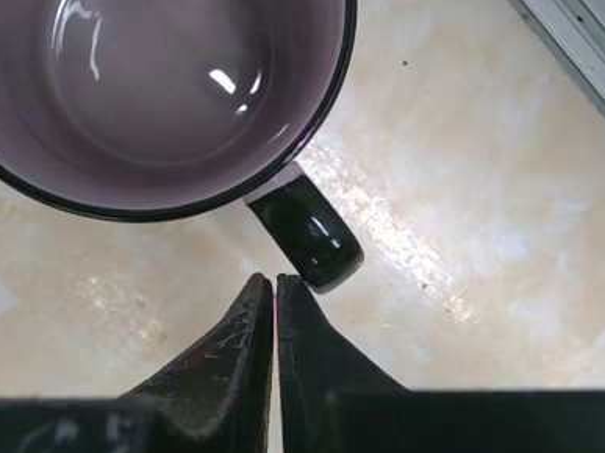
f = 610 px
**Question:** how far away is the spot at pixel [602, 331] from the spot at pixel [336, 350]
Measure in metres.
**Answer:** 0.19

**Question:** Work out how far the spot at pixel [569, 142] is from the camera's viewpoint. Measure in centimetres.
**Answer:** 24

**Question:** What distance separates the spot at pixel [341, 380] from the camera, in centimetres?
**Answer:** 9

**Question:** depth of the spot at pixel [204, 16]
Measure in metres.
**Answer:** 0.19

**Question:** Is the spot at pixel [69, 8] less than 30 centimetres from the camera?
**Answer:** yes

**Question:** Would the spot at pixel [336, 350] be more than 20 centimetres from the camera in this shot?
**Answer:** no

